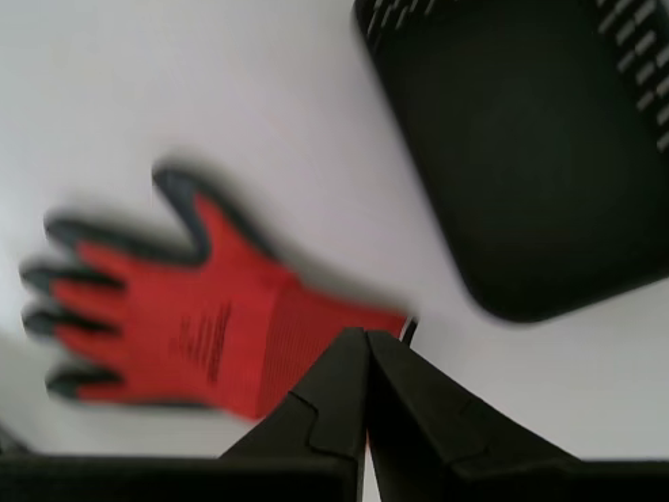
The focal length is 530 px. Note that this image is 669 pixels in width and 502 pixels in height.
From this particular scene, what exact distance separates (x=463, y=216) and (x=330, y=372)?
23.6 centimetres

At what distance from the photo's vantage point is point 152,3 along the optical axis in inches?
13.19

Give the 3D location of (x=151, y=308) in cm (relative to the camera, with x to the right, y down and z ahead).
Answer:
(-11.0, 3.5, 31.2)

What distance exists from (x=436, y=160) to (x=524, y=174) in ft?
0.162

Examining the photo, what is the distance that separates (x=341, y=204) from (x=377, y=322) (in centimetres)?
7.3

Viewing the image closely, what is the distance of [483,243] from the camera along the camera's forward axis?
30.0 centimetres

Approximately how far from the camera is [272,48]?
1.053 ft

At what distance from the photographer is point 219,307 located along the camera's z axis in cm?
30.1

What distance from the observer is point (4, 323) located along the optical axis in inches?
13.70

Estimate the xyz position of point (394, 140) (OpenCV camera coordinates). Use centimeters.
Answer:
(3.5, -6.4, 30.9)

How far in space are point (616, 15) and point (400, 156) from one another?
0.439 ft

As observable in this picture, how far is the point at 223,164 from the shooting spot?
12.79 inches

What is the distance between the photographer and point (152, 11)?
33.5 cm

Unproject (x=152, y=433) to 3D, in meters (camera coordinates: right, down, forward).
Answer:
(-0.116, 0.117, 0.330)

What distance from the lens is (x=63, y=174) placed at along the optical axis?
1.125 ft

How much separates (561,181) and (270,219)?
0.168m

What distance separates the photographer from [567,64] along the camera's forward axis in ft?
0.970

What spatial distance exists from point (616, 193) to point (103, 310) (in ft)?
1.004
